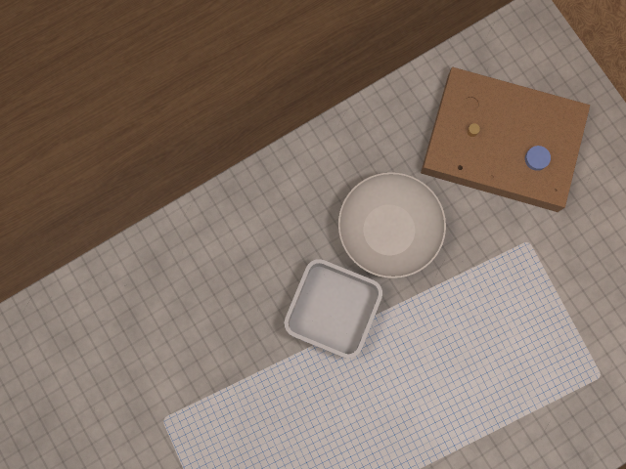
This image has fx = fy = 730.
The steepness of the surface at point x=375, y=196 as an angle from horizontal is 39°.
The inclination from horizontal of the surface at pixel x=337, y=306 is 0°.
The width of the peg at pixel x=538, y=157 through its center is 4 cm.
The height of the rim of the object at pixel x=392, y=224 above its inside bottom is 4 cm.
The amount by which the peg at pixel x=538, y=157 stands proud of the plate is 1 cm.
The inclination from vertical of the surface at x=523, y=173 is 90°.
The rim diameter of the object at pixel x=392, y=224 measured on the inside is 15 cm.
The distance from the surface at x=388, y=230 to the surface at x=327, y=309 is 15 cm.
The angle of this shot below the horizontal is 80°.
